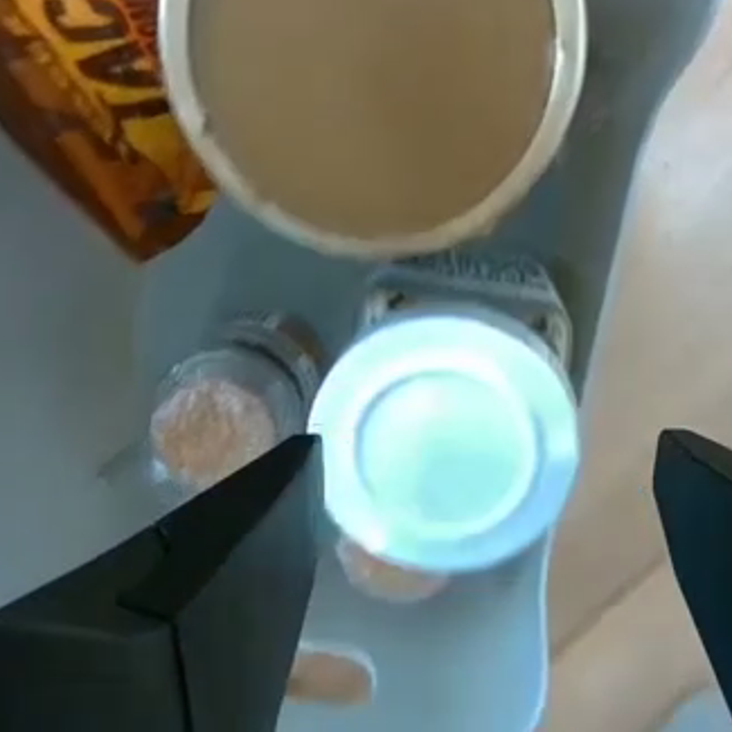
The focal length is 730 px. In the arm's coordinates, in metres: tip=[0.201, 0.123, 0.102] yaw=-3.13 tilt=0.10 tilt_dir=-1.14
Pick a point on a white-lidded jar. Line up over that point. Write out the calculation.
White-lidded jar: pixel (440, 444)
Spot straight below the gripper: (492, 435)
Error right in the image ≈ -0.009 m
Error up in the image ≈ -0.002 m
Image right, in the arm's axes = (cos(yaw), sin(yaw)) = (cos(-3.13), sin(-3.13)) = (-1.000, -0.012)
Image up, in the arm's axes = (-sin(yaw), cos(yaw)) = (0.012, -1.000)
Move = error right × image right + error up × image up = -0.009 × (-1.000, -0.012) + (-0.002) × (0.012, -1.000) = (0.009, 0.002) m
Goal = tip + move = (0.201, 0.123) + (0.009, 0.002) = (0.210, 0.125) m
Distance to move = √(0.009² + 0.002²) = 0.009 m
Already lined up (within 0.02 m)? 0.009 < 0.02, so yes
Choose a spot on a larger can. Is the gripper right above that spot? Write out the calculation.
Larger can: pixel (372, 68)
Spot straight below the gripper: (492, 435)
Error right in the image ≈ -0.018 m
Error up in the image ≈ 0.056 m
Image right, in the arm's axes = (cos(yaw), sin(yaw)) = (cos(-3.13), sin(-3.13)) = (-1.000, -0.012)
Image up, in the arm's axes = (-sin(yaw), cos(yaw)) = (0.012, -1.000)
Move = error right × image right + error up × image up = -0.018 × (-1.000, -0.012) + 0.056 × (0.012, -1.000) = (0.019, -0.056) m
Goal = tip + move = (0.201, 0.123) + (0.019, -0.056) = (0.220, 0.067) m
Distance to move = √(0.019² + (-0.056)²) = 0.059 m
Lined up (within 0.02 m)? 0.059 ≥ 0.02, so no
